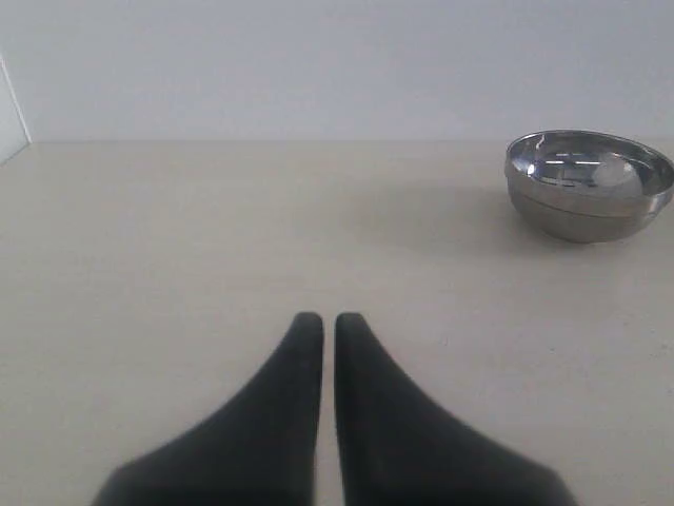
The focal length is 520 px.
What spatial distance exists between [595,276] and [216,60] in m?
0.473

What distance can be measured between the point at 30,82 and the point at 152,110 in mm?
151

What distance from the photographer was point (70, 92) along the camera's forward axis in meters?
0.659

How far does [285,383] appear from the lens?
0.083 m

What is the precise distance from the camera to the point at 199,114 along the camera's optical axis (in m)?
0.667

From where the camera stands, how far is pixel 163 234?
0.500 metres

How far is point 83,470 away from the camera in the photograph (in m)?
0.296

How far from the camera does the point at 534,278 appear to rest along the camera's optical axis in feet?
1.403

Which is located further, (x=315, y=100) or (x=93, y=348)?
(x=315, y=100)

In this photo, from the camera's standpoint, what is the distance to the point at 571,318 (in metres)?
0.387

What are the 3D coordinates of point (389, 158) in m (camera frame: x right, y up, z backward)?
(0.066, 0.086, -0.631)

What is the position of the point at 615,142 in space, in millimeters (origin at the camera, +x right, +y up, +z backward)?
(269, 83, -503)

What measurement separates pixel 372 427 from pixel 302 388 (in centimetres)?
1.6

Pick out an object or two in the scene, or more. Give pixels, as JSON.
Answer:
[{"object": "smooth steel bowl", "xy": [589, 185]}]

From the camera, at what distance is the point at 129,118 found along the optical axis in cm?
67.5

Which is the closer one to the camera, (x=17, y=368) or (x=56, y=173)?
(x=17, y=368)

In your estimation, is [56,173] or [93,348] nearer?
[93,348]

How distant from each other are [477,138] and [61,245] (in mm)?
490
